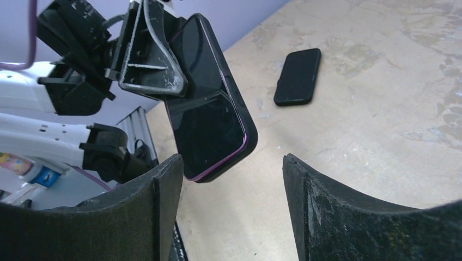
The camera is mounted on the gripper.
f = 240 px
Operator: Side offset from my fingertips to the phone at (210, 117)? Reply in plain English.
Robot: The lateral shift required before the jaws line up with the phone at (210, 117) is 0.018 meters to the left.
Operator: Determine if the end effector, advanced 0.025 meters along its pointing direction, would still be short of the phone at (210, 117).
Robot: yes
